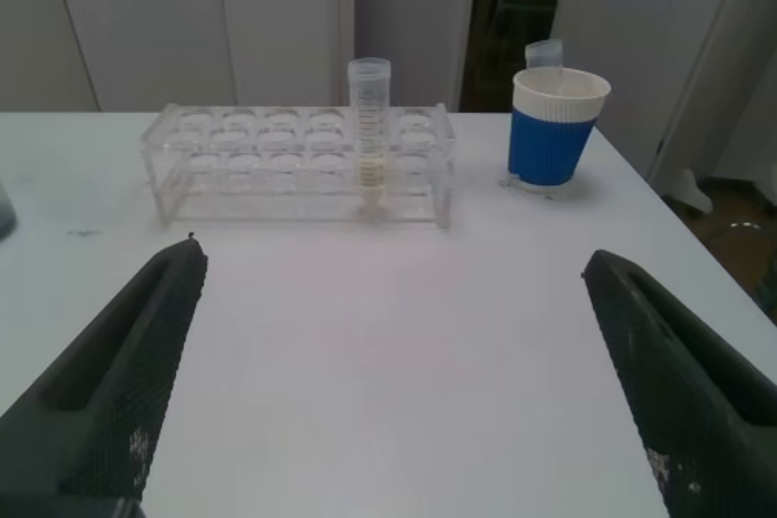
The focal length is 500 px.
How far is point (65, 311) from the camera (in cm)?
34.0
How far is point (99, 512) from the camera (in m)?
0.063
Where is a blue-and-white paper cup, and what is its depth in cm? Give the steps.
Location: (550, 116)
Endpoints: (554, 191), (562, 68)
Apparent span = √((562 - 554)² + (191 - 68)²) = 123 px
Physical span ≈ 10.7 cm
Distance = focal length × physical span / apparent span = 500 × 10.7 / 123 = 43.5 cm
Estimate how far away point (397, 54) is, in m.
1.216
